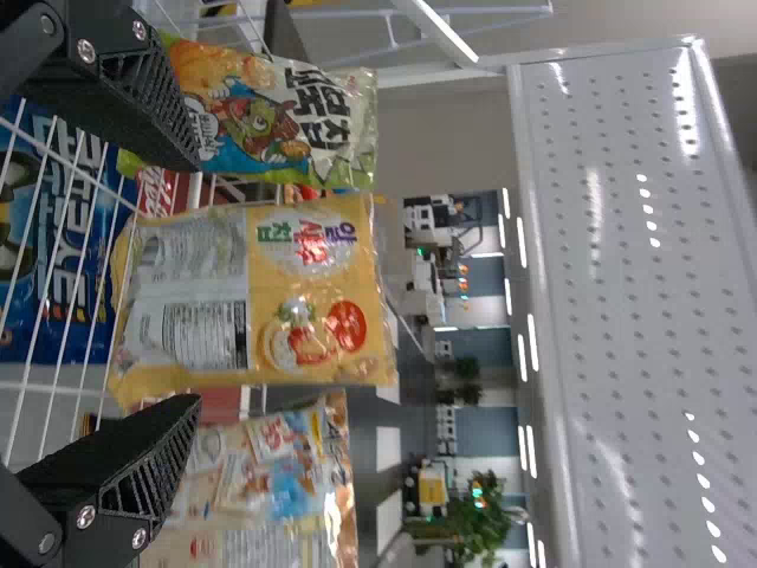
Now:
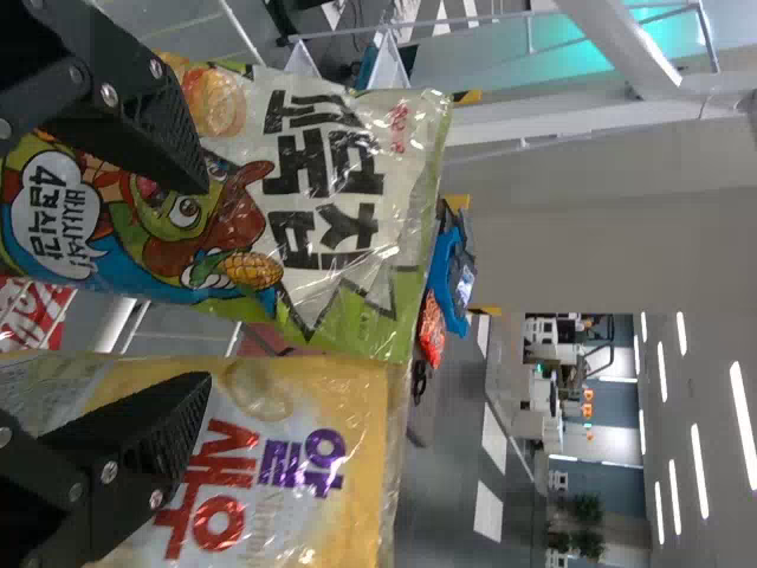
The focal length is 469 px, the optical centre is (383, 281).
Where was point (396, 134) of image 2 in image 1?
[351, 88]
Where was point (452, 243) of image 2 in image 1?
hidden
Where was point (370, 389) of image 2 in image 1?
[358, 207]
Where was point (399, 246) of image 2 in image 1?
[360, 141]
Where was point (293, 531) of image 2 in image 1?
[343, 254]
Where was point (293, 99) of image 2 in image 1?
[297, 72]
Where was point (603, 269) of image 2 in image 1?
[467, 155]
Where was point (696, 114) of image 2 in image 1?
[484, 74]
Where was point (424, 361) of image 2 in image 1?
hidden
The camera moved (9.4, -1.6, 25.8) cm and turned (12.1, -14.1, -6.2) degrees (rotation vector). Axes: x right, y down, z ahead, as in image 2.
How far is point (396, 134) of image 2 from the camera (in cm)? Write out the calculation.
Same point in image 1: (351, 88)
Lens distortion: small
Without the rotation = (351, 88) rotated by (-12.1, 14.1, 6.2) degrees = (481, 198)
Disparity in x = 481 - 396 = 85 px
Pixels from centre = 481 - 383 = 98 px
Depth = (focal length * move right - pixels from centre * move ahead) / disparity = (469 * 9.4 - 98 * 25.8) / 85 = (4408.6 - 2528.4) / 85 = 1880.2 / 85 = 22.1 cm
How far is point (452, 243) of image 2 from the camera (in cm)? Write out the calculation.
Same point in image 1: hidden, so can't triangulate
Estimated depth ~ 146.8 cm
